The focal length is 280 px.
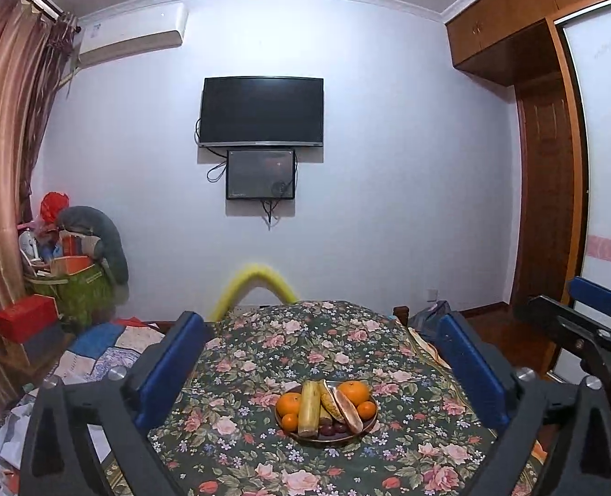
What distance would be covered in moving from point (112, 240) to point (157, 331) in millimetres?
783

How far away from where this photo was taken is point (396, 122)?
1.67 metres

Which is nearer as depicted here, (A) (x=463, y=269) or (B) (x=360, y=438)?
(B) (x=360, y=438)

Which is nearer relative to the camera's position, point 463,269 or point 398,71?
point 398,71

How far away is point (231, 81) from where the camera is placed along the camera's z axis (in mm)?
1419

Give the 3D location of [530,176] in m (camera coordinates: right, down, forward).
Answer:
(1.813, -0.563, 1.688)

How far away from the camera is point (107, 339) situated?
0.88 meters

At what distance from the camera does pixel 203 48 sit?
1403mm

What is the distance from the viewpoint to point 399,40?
1.56m

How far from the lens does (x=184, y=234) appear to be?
1604mm

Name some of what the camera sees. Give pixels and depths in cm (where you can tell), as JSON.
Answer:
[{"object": "dark plate", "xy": [322, 440], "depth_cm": 38.8}, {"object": "yellow-green stalk", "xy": [309, 408], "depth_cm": 42.3}, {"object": "wooden wardrobe", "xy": [547, 213], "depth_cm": 155.0}, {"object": "floral cloth", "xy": [276, 479]}]

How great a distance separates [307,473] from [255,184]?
1.43 m

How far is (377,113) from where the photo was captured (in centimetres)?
164.2

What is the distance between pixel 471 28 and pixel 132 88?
2.40 metres

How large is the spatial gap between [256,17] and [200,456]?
85.17 inches

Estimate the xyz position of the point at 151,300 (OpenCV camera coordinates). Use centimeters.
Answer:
(-101.2, 35.1, 163.9)

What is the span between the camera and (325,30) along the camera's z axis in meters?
1.49

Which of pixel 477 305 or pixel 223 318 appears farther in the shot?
pixel 477 305
